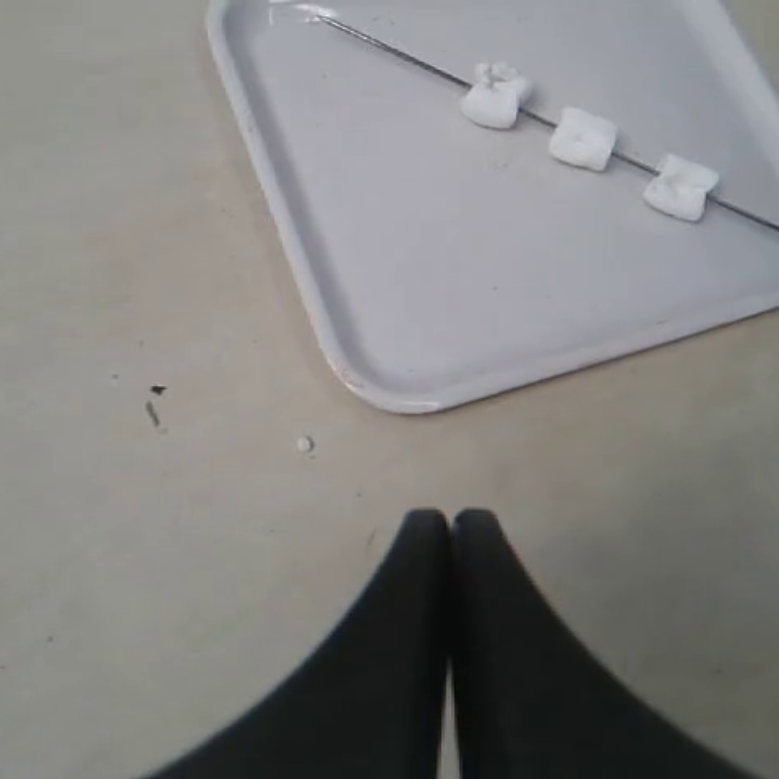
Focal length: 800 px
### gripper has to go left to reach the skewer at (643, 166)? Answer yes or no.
no

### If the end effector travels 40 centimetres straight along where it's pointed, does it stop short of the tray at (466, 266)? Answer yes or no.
no

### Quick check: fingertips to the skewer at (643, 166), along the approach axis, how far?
26.7 centimetres

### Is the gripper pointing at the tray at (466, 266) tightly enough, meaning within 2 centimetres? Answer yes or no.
yes

